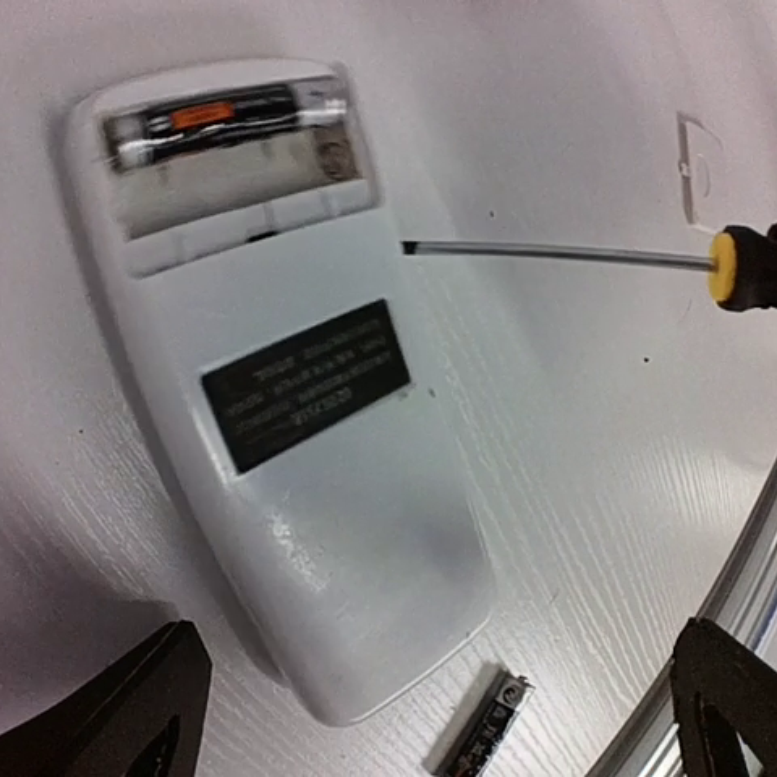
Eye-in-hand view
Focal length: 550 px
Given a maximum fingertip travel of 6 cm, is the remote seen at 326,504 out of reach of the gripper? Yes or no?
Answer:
No.
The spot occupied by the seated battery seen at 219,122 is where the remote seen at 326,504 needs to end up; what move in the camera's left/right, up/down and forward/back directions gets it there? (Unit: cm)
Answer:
1.7 cm left, 6.6 cm up, 1.4 cm back.
